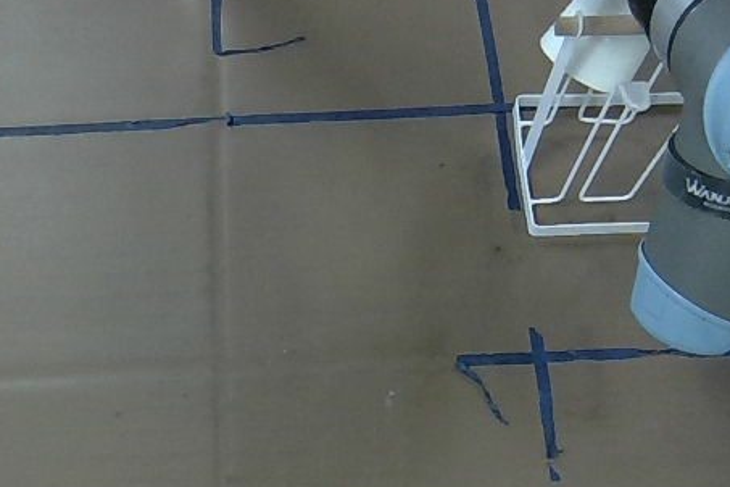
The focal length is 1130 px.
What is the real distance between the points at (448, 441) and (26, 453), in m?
0.32
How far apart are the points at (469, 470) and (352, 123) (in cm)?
32.8
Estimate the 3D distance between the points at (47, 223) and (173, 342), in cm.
15.8
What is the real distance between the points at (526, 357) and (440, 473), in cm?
11.9
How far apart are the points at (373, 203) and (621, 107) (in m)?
0.21
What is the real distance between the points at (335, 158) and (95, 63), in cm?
23.9
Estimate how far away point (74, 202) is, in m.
0.95
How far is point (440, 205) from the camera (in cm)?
93.9
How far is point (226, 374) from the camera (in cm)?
88.6
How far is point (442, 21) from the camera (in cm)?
101.4
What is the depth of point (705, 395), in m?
0.86
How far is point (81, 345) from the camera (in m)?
0.90
